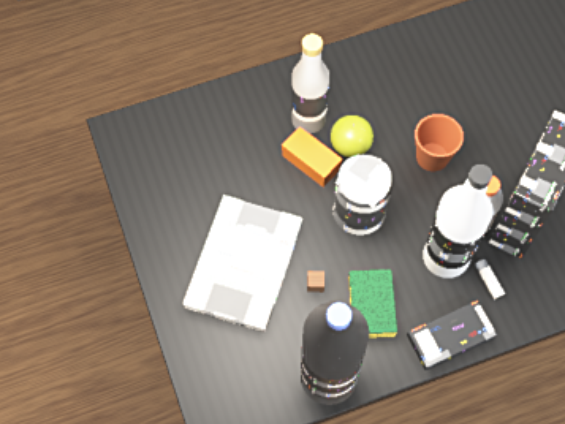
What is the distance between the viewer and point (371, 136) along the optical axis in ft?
5.20

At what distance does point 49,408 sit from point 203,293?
0.79m

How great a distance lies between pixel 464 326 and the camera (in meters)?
1.48

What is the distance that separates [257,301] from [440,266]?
0.965 feet

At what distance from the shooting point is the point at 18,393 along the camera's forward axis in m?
2.13

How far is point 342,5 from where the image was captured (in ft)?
8.39

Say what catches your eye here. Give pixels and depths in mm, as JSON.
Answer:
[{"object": "box", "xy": [451, 334], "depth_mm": 1474}, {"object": "block", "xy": [310, 157], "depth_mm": 1581}, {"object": "book", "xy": [242, 263], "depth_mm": 1523}, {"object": "bottle", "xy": [333, 352], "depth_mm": 1224}]

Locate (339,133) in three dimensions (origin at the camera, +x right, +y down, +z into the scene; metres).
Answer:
(0.094, -0.130, 1.576)

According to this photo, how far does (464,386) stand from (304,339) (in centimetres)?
99.0

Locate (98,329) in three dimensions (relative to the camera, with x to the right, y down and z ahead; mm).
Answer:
(-422, 271, 2193)

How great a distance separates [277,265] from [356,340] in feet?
1.06

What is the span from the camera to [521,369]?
2.15m

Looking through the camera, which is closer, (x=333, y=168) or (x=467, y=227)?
(x=467, y=227)

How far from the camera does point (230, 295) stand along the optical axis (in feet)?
4.93

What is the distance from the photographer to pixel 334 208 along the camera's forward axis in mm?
1544

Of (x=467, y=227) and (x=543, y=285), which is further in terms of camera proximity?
(x=543, y=285)

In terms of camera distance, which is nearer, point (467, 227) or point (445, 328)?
point (467, 227)

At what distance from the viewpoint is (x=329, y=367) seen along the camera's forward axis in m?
1.25
